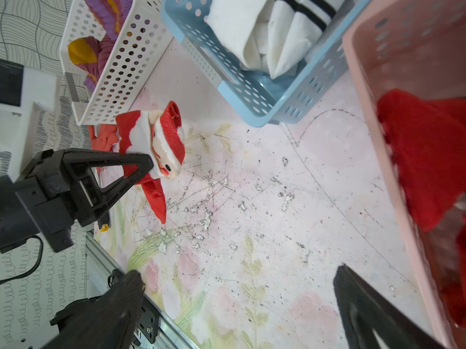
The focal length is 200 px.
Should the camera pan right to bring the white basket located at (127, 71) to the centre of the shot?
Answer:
no
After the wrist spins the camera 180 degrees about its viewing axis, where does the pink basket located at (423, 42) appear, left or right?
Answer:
left
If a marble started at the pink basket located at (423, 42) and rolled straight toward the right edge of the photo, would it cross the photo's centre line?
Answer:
no
